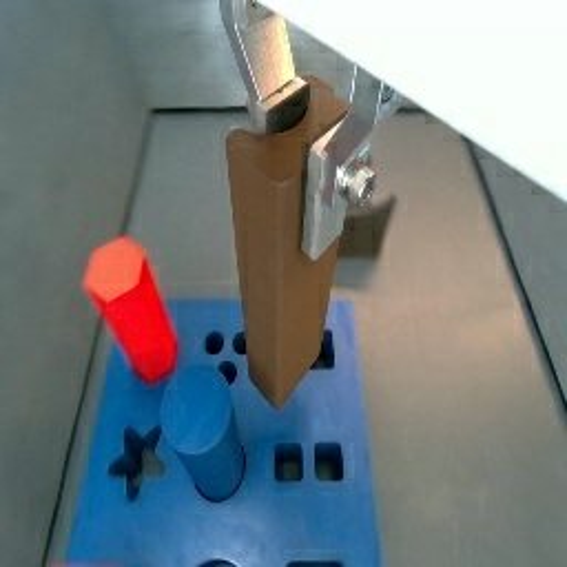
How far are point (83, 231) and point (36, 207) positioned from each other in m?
0.048

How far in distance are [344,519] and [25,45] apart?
0.510 m

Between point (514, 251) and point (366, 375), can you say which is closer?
point (366, 375)

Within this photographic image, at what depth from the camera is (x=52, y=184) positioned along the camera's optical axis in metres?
0.383

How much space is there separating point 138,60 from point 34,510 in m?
0.478

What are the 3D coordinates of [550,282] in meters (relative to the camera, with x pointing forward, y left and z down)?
(0.392, -0.312, -0.003)

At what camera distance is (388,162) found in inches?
20.10

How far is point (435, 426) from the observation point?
34.4 cm

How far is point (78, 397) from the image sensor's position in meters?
0.343

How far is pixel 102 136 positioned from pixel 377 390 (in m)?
0.419

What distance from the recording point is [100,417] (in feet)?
0.965

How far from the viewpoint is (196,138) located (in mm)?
530

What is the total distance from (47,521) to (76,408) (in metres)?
0.075

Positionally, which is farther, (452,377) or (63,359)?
(452,377)

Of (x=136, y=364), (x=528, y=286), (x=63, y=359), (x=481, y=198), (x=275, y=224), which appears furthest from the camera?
(x=481, y=198)

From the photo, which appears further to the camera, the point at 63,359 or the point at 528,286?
the point at 528,286

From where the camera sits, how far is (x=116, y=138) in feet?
1.556

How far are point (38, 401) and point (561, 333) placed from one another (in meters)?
0.530

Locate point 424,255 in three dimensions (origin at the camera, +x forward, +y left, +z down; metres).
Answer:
(0.436, -0.186, -0.028)

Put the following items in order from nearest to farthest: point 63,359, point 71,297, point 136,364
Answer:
point 136,364 < point 63,359 < point 71,297

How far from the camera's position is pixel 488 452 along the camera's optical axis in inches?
13.11

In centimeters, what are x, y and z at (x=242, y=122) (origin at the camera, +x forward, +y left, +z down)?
(54.7, 5.4, -19.3)

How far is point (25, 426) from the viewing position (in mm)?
301
